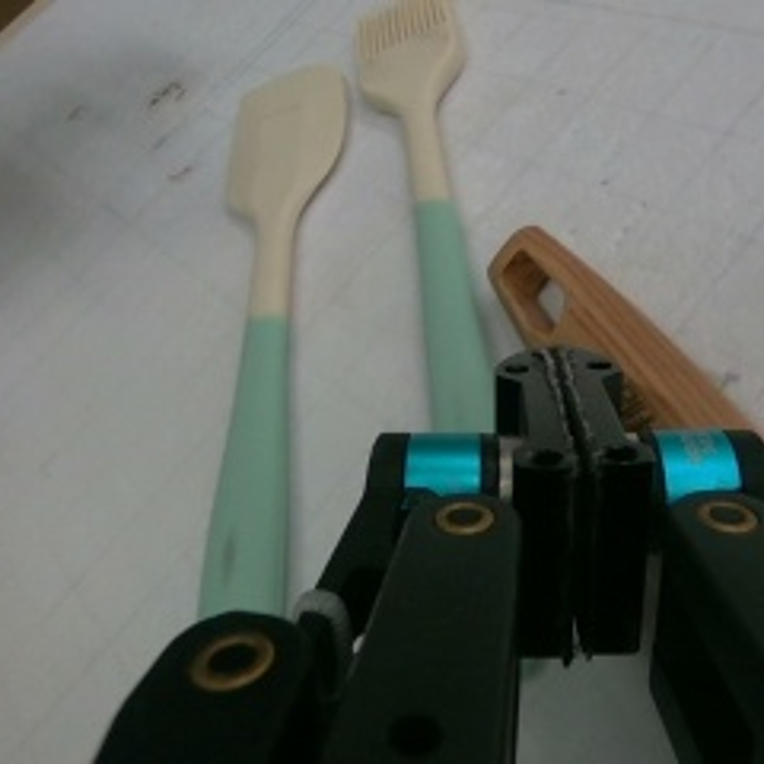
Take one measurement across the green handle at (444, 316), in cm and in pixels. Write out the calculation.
True size: about 1.1 cm
Edges: (426, 318), (477, 314)
Apparent size = sqrt((477 - 426)^2 + (318 - 314)^2) = 51 px
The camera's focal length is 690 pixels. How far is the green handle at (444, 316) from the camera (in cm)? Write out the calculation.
Depth = focal length * true size / apparent size = 690 * 1.1 / 51 = 14.9 cm
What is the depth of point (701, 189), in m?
0.144
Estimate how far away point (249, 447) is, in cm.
14.6
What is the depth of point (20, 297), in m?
0.227
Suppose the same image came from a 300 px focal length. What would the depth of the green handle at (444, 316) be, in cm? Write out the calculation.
Depth = focal length * true size / apparent size = 300 * 1.1 / 51 = 6.5 cm
